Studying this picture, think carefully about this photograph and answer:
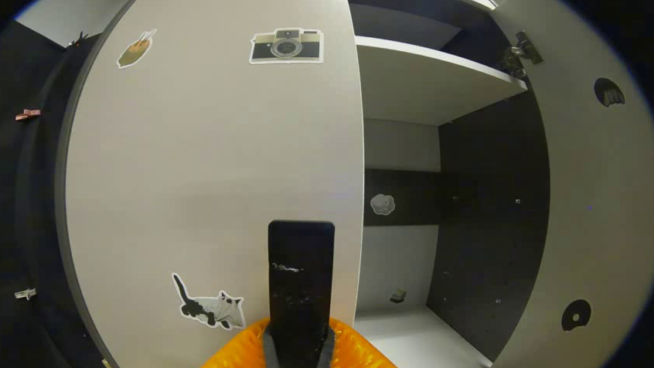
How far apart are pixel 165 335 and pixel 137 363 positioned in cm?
8.2

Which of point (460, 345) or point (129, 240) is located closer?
point (129, 240)

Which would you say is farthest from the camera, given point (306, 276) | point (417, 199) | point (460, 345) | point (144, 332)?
point (417, 199)

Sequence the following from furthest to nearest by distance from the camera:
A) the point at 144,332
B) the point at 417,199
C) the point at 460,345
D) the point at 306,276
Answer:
the point at 417,199 → the point at 460,345 → the point at 144,332 → the point at 306,276

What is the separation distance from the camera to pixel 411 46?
214 mm

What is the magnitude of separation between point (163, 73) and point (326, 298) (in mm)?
209

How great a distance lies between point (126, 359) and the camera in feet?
0.401

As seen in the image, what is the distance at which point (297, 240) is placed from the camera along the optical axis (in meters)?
0.106

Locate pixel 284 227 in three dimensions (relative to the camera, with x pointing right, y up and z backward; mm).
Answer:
(-18, -22, -106)

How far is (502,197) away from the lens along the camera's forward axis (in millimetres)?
294

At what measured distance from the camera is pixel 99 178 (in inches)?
5.21

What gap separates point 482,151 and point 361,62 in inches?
9.79

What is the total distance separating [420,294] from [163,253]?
52.1 centimetres

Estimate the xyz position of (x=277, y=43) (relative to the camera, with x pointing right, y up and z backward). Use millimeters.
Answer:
(-33, 121, -155)

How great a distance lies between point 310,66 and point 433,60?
157 mm

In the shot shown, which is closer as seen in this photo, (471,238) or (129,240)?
(129,240)

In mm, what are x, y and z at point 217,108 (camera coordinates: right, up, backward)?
(-71, 59, -147)

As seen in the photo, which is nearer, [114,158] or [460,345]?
[114,158]

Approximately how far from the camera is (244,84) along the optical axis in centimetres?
15.0

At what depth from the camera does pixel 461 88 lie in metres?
0.278

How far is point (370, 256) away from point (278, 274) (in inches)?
15.49

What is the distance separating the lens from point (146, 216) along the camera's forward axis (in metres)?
0.137

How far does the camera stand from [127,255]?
0.436ft
